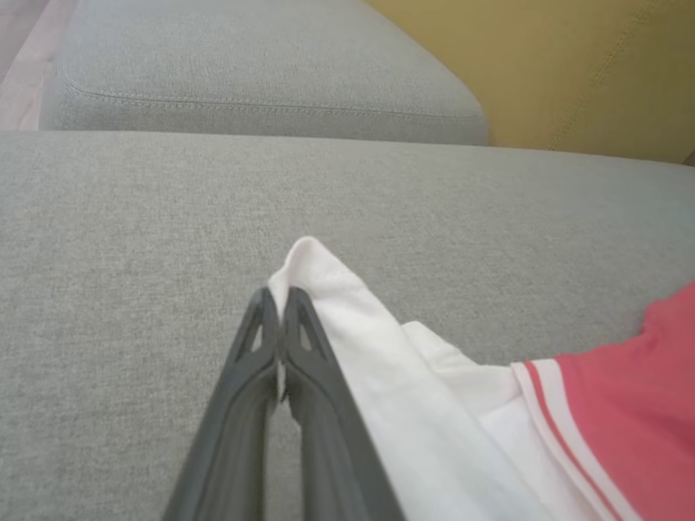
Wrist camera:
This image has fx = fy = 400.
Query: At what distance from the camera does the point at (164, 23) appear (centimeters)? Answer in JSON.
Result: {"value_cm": 45.0}
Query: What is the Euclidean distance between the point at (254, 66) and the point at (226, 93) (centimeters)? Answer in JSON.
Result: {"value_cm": 5.5}
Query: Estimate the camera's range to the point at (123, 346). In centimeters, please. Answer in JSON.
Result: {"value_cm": 13.6}
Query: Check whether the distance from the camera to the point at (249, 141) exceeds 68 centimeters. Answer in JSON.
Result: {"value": false}
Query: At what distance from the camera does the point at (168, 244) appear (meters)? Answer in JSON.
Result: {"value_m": 0.178}
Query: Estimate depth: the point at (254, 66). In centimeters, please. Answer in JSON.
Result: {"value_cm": 43.7}
